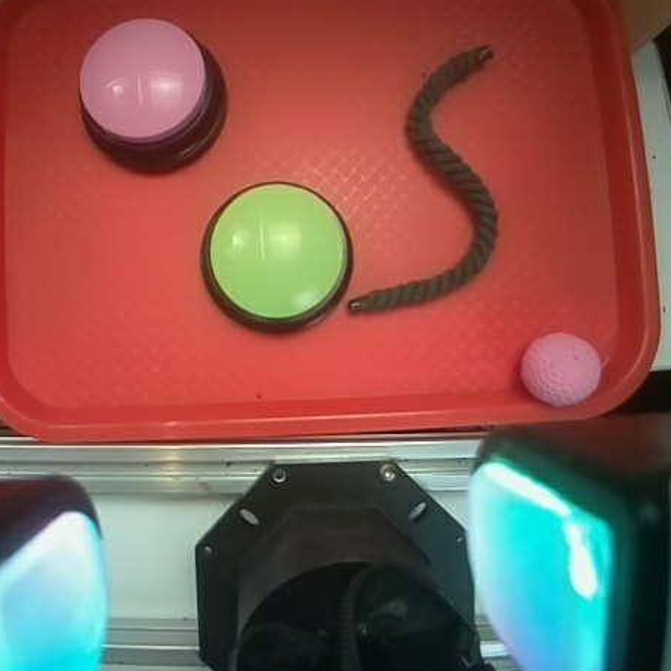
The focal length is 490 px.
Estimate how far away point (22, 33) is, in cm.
29.7
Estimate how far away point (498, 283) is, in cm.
29.3
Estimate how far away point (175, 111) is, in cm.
26.8
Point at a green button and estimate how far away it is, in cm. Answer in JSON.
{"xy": [279, 255], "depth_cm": 26.3}
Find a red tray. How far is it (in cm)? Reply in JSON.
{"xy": [137, 384], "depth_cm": 29.5}
